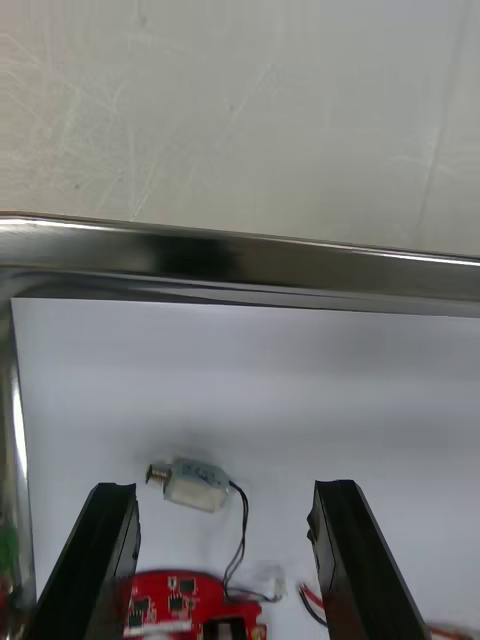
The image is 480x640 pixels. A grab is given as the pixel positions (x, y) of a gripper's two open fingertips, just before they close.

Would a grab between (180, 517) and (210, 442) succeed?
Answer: Yes

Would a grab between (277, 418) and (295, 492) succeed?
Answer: No

